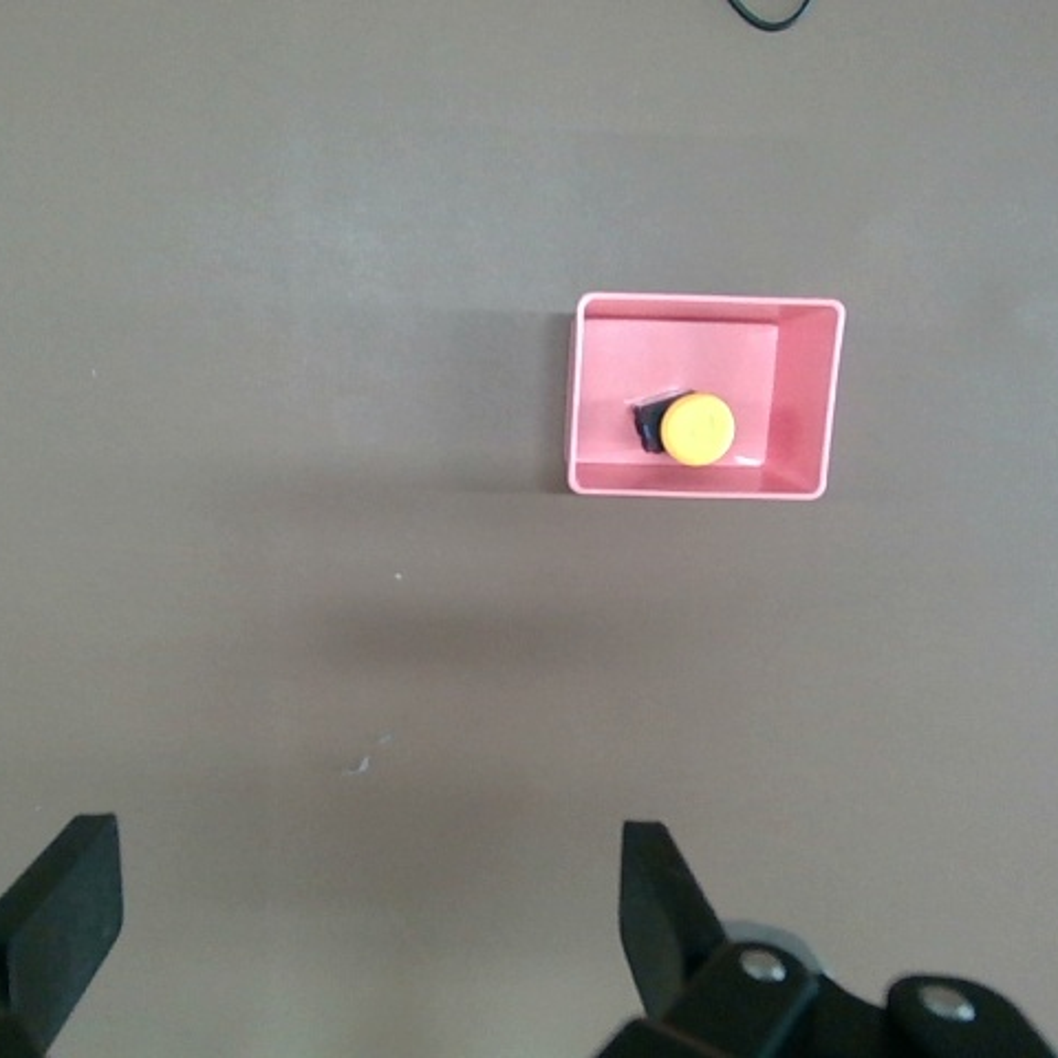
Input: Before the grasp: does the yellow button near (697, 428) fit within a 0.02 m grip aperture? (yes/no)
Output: no
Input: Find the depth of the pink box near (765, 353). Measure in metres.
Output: about 0.531 m
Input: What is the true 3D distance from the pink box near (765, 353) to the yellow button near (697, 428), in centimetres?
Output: about 11.7 cm
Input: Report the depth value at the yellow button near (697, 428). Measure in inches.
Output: about 17.9 in
